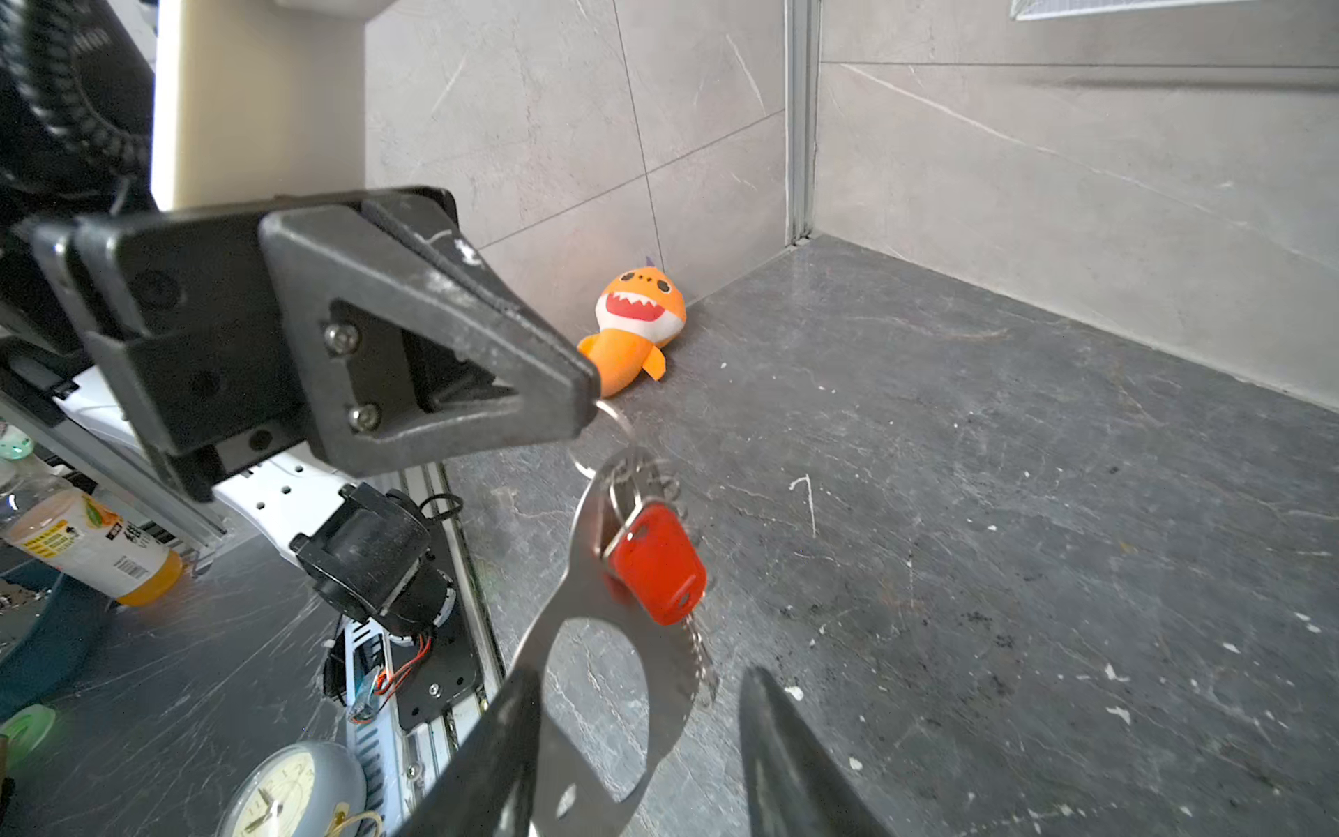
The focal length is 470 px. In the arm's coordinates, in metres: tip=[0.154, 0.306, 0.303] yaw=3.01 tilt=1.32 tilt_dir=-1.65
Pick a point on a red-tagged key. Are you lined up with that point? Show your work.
Red-tagged key: pixel (653, 559)
Going straight down, the gripper lands: below the picture
Error right in the picture ≈ 0.004 m
Error up in the picture ≈ 0.034 m
Picture right, in the arm's axes = (cos(yaw), sin(yaw)) = (cos(3.01), sin(3.01)) = (-0.991, 0.131)
Picture up, in the arm's axes = (-sin(yaw), cos(yaw)) = (-0.131, -0.991)
Move = error right × picture right + error up × picture up = 0.004 × (-0.991, 0.131) + 0.034 × (-0.131, -0.991) = (-0.008, -0.033) m
New position = tip + move = (0.154, 0.306) + (-0.008, -0.033) = (0.146, 0.273) m
Length of the move = √((-0.008)² + (-0.033)²) = 0.034 m
Lined up (within 0.02 m)? 0.034 ≥ 0.02, so no
